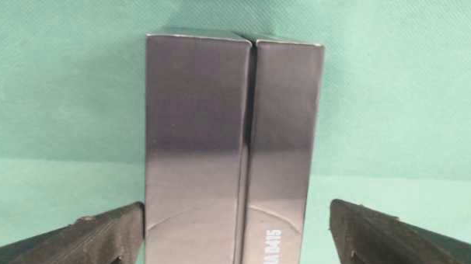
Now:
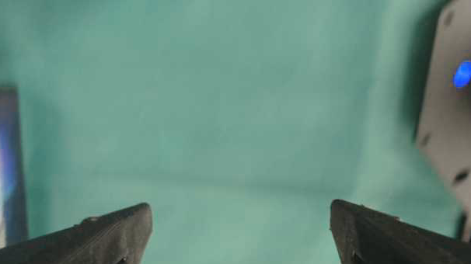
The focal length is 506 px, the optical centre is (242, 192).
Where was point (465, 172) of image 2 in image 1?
out of view
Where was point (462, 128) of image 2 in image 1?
out of view
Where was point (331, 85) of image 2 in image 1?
out of view
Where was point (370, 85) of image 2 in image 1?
out of view
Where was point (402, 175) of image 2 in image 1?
out of view
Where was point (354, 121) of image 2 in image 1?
out of view
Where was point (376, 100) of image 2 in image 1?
out of view
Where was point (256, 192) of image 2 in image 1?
out of view
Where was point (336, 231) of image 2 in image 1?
on the gripper
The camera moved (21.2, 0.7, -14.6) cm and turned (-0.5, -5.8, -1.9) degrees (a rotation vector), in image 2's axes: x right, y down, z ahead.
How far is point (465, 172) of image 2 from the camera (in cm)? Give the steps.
Same point in image 1: out of view, so can't triangulate
Depth by eye ≈ 36.6 cm
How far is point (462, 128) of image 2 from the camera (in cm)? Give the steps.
Same point in image 1: out of view, so can't triangulate
Depth by eye ≈ 35.6 cm
